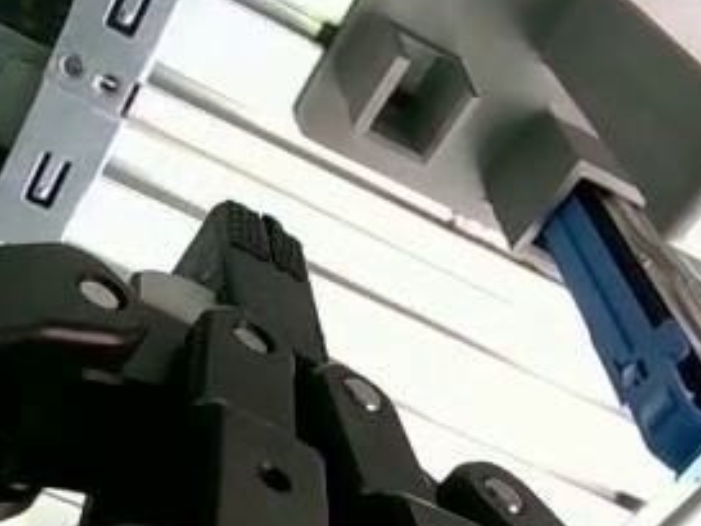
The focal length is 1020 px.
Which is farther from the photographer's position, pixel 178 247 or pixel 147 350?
pixel 178 247

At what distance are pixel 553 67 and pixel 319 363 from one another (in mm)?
247

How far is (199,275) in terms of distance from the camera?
15.2 cm

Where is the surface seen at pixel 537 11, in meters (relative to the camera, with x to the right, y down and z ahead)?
(0.060, -0.083, 0.357)

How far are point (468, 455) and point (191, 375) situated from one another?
14.28 inches

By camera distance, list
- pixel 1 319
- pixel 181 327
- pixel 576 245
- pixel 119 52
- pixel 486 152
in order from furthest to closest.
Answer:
pixel 486 152, pixel 576 245, pixel 119 52, pixel 181 327, pixel 1 319

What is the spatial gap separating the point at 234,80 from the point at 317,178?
0.05m

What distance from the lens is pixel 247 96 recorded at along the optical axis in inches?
14.44

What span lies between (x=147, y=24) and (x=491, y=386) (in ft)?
0.97

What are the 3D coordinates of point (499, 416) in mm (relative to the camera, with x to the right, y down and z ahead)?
(63, 67, 449)

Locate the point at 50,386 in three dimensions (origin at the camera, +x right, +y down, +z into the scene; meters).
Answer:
(-0.031, 0.013, 0.103)

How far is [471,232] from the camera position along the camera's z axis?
0.40m

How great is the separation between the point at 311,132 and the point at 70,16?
0.20 metres

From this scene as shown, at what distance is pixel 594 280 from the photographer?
12.45 inches

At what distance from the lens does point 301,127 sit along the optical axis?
370 millimetres

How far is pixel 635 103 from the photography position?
0.951ft

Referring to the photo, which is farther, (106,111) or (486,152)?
(486,152)

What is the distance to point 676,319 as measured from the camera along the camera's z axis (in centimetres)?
28.1

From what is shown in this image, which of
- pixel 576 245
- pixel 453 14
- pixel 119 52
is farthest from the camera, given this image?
pixel 453 14

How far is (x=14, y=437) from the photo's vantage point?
0.338ft

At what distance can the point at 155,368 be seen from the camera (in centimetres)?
11.2

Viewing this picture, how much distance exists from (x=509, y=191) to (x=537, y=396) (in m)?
0.11

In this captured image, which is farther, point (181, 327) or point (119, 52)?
point (119, 52)
